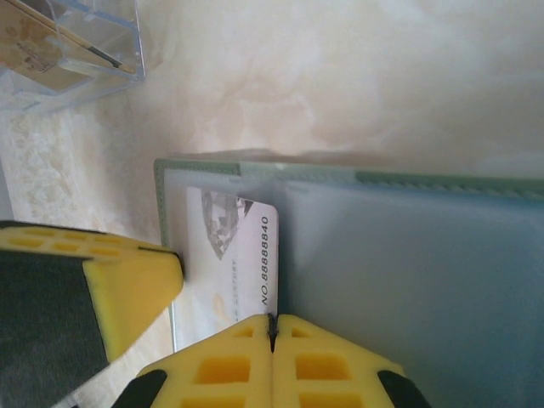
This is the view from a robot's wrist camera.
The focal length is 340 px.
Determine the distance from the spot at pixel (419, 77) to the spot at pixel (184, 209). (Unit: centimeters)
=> 10.1 cm.
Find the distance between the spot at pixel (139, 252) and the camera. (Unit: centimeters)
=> 12.7 cm.
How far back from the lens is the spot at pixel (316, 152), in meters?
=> 0.090 m.
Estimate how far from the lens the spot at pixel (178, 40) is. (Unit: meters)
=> 0.124 m.
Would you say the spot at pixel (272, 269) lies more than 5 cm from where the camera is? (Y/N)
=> Y.
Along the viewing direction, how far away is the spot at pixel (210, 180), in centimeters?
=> 12.4 cm.
